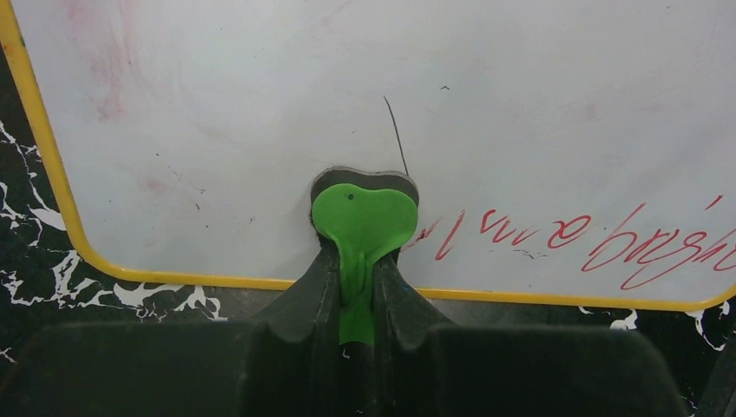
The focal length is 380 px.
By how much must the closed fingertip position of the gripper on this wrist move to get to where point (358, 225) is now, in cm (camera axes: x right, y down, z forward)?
(0.1, -1.3, -2.5)

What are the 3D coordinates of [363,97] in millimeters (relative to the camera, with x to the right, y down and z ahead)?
(1, -37, 122)

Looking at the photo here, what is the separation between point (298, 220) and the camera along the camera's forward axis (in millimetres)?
146

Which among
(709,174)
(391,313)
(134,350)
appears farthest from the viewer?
(709,174)

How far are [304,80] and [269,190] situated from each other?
42mm

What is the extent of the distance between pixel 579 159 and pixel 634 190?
0.031 m

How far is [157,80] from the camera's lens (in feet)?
0.382

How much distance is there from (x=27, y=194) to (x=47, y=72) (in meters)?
0.075

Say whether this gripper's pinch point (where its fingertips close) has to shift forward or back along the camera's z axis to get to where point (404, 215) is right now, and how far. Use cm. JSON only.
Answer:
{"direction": "back", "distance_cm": 2.7}

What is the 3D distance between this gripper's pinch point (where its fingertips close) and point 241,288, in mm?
54

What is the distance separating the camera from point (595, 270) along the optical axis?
167 mm

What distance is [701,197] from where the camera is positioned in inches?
5.88

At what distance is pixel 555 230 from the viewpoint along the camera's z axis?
0.154 metres

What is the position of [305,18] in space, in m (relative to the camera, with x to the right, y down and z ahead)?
(-0.016, -0.057, 0.109)

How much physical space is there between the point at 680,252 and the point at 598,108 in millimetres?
88

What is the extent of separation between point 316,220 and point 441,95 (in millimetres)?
58

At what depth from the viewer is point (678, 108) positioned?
129 mm

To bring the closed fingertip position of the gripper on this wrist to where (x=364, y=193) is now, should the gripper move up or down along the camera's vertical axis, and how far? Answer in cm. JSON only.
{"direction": "up", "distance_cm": 2.4}

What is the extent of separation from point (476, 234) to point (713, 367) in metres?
0.151

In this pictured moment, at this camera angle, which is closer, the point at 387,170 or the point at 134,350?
the point at 134,350

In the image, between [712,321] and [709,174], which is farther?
[712,321]

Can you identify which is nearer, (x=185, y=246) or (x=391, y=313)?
(x=391, y=313)

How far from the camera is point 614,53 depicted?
11.8 cm

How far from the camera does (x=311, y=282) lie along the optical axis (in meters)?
0.103

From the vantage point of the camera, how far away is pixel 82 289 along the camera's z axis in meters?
0.155

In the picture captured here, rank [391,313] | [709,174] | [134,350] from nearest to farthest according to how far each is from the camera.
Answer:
1. [134,350]
2. [391,313]
3. [709,174]

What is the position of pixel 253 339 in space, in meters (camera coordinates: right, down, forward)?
(-0.011, 0.013, 0.039)
